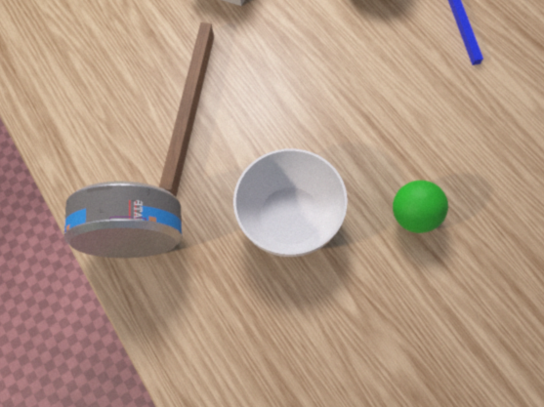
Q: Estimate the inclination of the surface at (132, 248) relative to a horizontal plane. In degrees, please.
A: 90°
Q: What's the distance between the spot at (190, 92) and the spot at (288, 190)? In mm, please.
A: 129 millimeters
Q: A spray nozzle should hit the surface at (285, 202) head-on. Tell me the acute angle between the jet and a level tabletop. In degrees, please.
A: 90°
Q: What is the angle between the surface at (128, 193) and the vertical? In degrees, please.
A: 68°
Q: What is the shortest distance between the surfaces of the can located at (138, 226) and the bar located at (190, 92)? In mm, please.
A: 18 millimeters
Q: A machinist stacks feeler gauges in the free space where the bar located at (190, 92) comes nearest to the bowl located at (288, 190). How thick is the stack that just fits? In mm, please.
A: 61 millimeters
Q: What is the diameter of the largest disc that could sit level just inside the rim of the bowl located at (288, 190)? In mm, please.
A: 84 millimeters
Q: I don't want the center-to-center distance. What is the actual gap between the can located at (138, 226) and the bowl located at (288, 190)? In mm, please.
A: 42 millimeters
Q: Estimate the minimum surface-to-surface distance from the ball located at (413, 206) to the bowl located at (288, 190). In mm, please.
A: 40 millimeters
